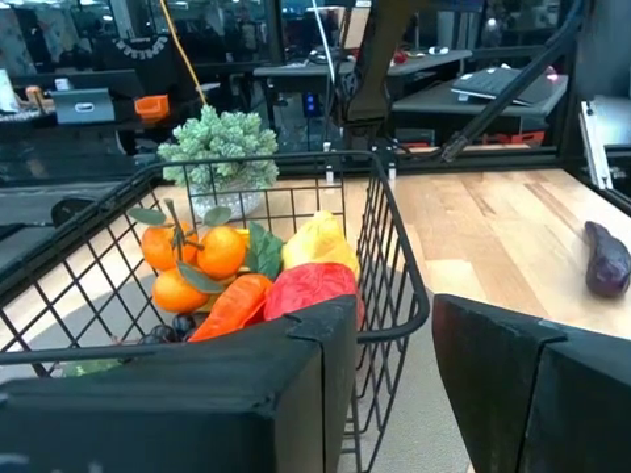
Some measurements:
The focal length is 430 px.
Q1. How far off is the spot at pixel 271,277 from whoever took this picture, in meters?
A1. The depth is 0.348 m.

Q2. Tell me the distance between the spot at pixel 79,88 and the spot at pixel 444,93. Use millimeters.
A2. Roughly 1724 mm in a straight line.

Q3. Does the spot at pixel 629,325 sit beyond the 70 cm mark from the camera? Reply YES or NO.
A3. NO

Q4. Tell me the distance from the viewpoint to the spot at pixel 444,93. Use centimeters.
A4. Maybe 100.7 cm.

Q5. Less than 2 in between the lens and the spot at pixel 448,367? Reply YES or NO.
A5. NO

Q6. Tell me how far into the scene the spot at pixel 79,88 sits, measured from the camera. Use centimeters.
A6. It's about 201.3 cm away.

